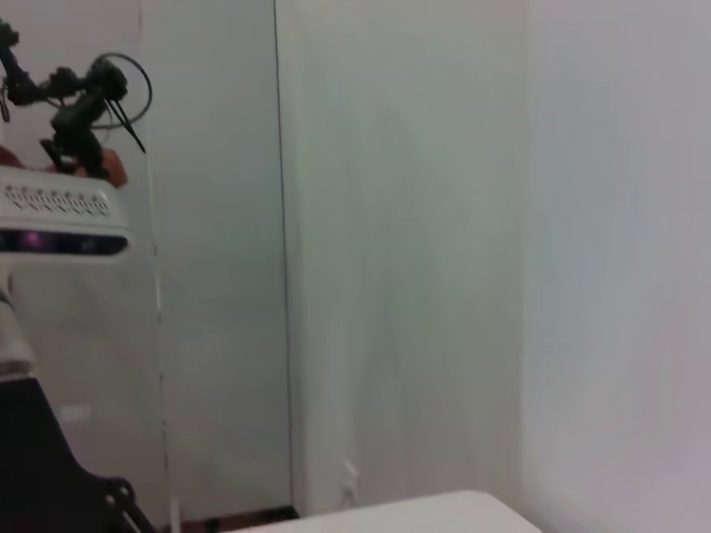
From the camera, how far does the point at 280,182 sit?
1524 millimetres

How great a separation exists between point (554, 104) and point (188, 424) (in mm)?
1205

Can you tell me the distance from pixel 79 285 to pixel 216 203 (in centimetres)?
34.3

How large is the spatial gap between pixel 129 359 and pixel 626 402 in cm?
118.3

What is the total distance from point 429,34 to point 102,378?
1064 millimetres

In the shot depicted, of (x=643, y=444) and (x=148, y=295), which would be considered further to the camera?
(x=148, y=295)

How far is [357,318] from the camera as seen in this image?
1.210 metres

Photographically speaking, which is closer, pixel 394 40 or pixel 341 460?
pixel 394 40

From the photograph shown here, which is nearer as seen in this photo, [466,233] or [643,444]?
[643,444]

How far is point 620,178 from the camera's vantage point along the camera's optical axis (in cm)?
59.8

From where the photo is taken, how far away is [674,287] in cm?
55.9

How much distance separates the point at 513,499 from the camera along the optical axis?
0.811m

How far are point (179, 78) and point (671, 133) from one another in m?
1.137

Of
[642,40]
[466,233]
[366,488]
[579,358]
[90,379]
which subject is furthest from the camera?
[90,379]

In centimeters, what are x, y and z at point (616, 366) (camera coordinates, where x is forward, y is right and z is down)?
(63.3, 23.7, 9.2)

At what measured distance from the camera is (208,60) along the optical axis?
1446 millimetres

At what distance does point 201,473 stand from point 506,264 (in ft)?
3.555

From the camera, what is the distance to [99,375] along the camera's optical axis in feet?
4.997

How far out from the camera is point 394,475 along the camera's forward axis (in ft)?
3.677

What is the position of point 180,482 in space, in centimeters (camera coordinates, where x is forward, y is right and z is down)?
(159.4, -42.9, 50.4)

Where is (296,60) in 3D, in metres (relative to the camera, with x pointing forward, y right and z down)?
(1.370, -0.135, -0.422)

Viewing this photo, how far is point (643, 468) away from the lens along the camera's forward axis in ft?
1.997

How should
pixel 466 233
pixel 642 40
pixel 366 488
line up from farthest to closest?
1. pixel 366 488
2. pixel 466 233
3. pixel 642 40
